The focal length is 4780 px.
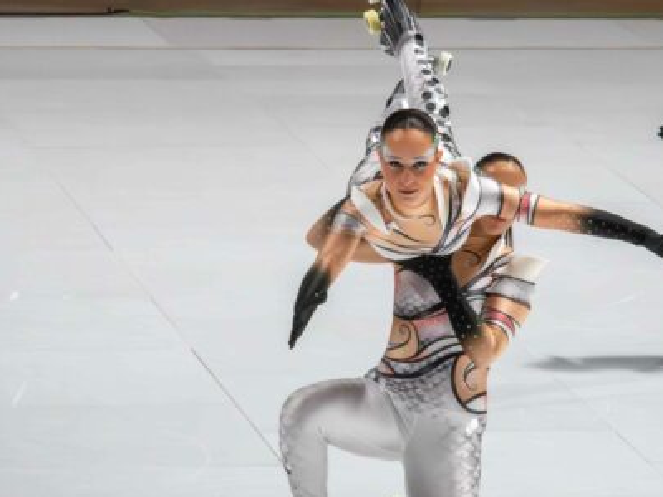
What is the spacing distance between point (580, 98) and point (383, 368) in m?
14.9

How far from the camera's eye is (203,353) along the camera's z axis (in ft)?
55.8

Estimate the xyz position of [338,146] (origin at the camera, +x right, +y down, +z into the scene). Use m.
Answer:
(0.04, -0.51, 23.89)

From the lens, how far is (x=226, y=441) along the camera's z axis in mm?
15053

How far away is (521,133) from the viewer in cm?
2464

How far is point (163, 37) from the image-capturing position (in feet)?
98.7

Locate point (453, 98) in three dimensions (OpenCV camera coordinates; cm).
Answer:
(67, -83, 2639)

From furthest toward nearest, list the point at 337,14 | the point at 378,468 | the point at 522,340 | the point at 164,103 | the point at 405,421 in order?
the point at 337,14
the point at 164,103
the point at 522,340
the point at 378,468
the point at 405,421

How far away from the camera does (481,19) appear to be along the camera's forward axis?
3207cm

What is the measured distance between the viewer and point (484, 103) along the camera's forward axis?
86.0 feet

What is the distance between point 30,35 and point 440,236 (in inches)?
726

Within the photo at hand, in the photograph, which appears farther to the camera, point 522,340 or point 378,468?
point 522,340

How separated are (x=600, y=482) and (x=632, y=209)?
716 centimetres

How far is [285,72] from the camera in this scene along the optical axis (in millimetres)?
27881

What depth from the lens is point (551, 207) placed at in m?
12.0

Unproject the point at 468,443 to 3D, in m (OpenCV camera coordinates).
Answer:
(0.34, 0.48, 11.80)

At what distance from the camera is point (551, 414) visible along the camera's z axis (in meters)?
15.8

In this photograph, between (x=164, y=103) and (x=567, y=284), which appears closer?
(x=567, y=284)

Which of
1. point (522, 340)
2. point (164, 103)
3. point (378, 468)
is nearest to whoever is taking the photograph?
point (378, 468)

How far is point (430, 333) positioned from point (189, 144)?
12199 millimetres

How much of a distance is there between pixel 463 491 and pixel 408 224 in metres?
0.67

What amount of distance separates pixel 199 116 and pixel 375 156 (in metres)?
12.6

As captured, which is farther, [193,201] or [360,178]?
[193,201]
